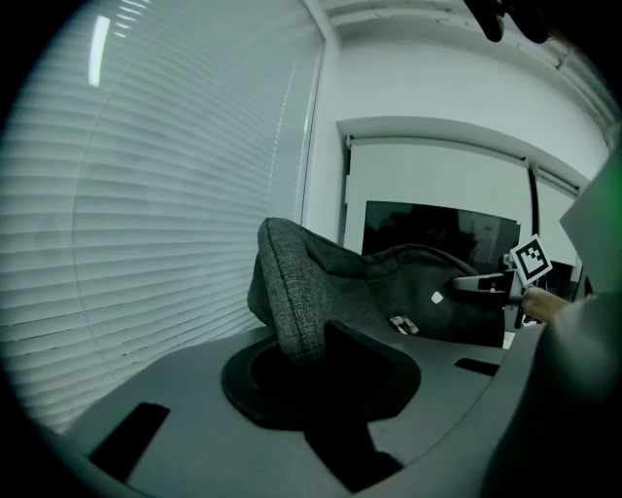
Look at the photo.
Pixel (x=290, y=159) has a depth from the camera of 450mm.
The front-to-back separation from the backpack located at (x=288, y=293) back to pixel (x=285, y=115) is 294mm.
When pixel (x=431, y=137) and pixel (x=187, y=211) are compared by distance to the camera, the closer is pixel (x=187, y=211).
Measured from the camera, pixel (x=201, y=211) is 235mm away.
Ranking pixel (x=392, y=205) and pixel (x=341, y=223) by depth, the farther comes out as pixel (x=341, y=223).
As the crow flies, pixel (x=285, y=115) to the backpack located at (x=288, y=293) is 554mm.
